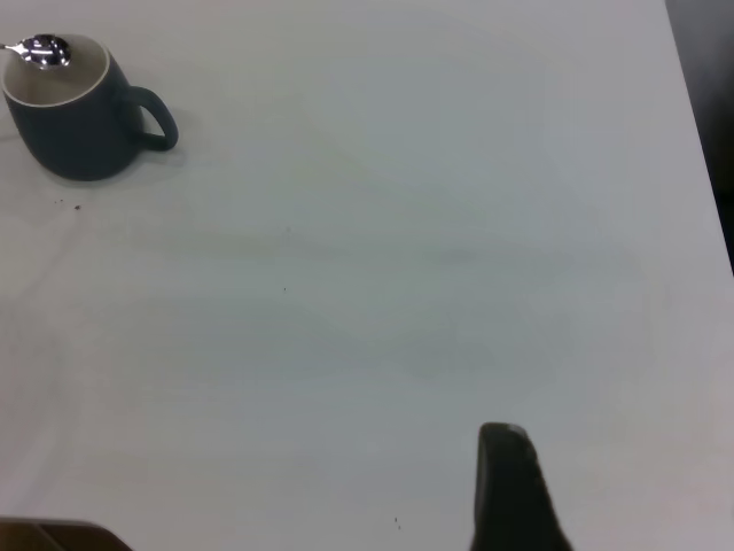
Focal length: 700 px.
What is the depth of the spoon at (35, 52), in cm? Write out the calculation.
Real span ≈ 2.3 cm
Endpoints: (35, 36), (35, 66)
Span in pixels = 66 - 36 = 30 px
Distance = focal length × real span / span in pixels = 700 × 2.3 / 30 = 53.7 cm
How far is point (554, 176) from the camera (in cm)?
58.4
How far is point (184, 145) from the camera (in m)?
0.607
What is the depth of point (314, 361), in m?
0.503
